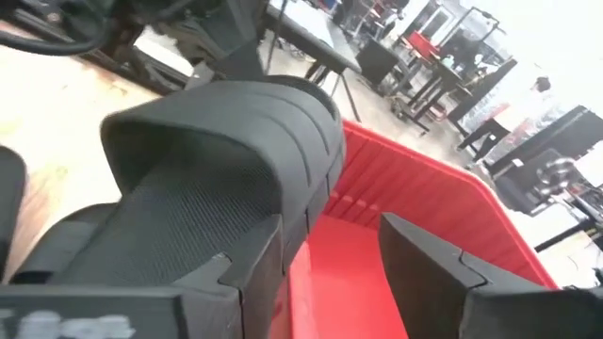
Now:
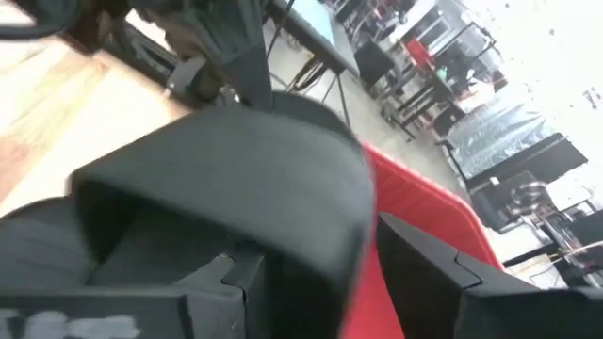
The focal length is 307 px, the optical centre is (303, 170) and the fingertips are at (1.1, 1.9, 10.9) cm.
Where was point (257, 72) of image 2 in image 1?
[250, 61]
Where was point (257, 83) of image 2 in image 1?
[252, 70]
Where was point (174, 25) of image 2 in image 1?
[181, 33]
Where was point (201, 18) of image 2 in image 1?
[201, 23]
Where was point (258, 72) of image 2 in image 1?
[251, 61]
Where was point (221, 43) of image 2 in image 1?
[220, 42]
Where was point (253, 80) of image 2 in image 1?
[248, 68]
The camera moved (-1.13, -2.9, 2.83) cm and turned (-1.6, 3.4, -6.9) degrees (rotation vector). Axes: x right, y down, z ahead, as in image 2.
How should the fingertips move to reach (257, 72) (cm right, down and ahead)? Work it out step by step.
Same point in image 1: (250, 61)
Lens distortion: small
Corrected for the turn = (250, 61) rotated by (1.6, -3.4, 6.9) degrees = (245, 43)
Disparity in y = 43 − 72 = -29 px
Pixels from centre = 43 − 170 = -127 px
Depth = (focal length × move down − pixels from centre × move ahead) / disparity = (307 × (-2.9) − (-127) × 2.83) / (-29) = (-890.3 − (-359.41)) / (-29) = -530.89 / (-29) = 18.3 cm
Right of the camera = (x − centre x) × depth / focal length = (257 − 303) × 18.3 / 307 = -2.7 cm
Down from the camera = (y − centre y) × depth / focal length = (72 − 170) × 18.3 / 307 = -5.8 cm
From the fingertips = (right, down, depth) − fingertips = (-2.7, -5.8, 18.3) − (1.1, 1.9, 10.9) = (-3.8, -7.7, 7.4) cm
Between the fingers? no
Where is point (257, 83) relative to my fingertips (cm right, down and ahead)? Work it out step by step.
Same point in image 1: (252, 70)
Lens distortion: small
Corrected for the turn = (252, 70) rotated by (1.6, -3.4, 6.9) degrees = (246, 53)
Disparity in y = 53 − 83 = -30 px
Pixels from centre = 53 − 170 = -117 px
Depth = (focal length × move down − pixels from centre × move ahead) / disparity = (307 × (-2.9) − (-117) × 2.83) / (-30) = (-890.3 − (-331.11)) / (-30) = -559.19 / (-30) = 18.6 cm
Right of the camera = (x − centre x) × depth / focal length = (257 − 303) × 18.6 / 307 = -2.8 cm
Down from the camera = (y − centre y) × depth / focal length = (83 − 170) × 18.6 / 307 = -5.3 cm
From the fingertips = (right, down, depth) − fingertips = (-2.8, -5.3, 18.6) − (1.1, 1.9, 10.9) = (-3.9, -7.2, 7.7) cm
Between the fingers? no
